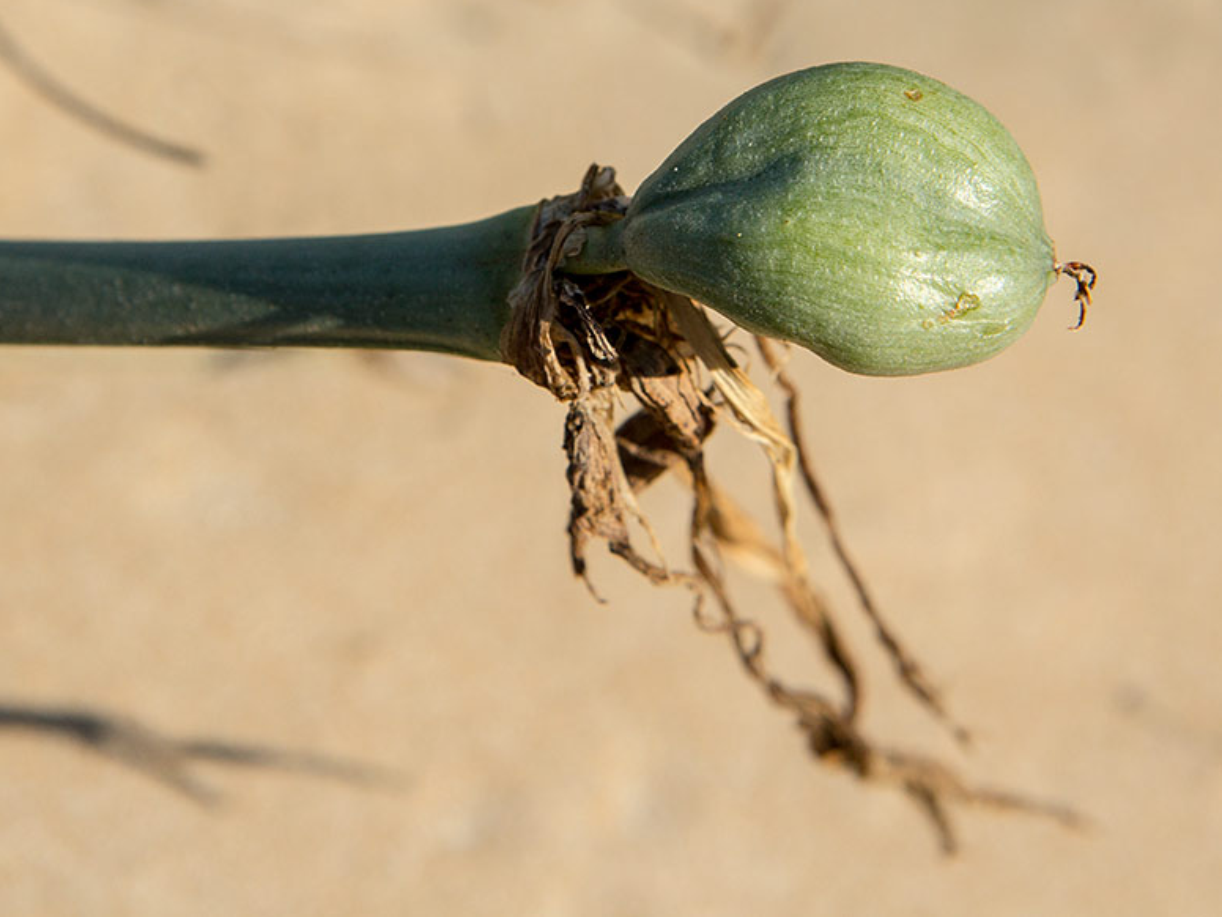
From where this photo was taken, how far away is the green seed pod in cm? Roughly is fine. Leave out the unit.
16
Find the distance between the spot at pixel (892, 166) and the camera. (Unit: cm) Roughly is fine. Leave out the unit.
16
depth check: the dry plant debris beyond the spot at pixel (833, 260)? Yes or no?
Yes.
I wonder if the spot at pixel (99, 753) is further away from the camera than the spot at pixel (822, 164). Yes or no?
Yes.
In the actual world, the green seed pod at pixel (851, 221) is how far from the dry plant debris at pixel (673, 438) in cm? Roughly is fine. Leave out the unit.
4
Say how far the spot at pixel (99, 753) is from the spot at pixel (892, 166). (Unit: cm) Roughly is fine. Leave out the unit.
15
